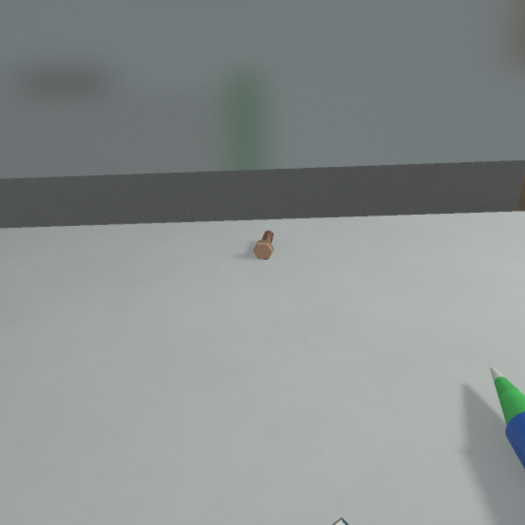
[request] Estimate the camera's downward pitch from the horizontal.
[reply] 23 deg
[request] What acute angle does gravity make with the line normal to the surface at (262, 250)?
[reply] 90 deg
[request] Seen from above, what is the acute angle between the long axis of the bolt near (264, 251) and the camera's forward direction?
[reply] 9 deg
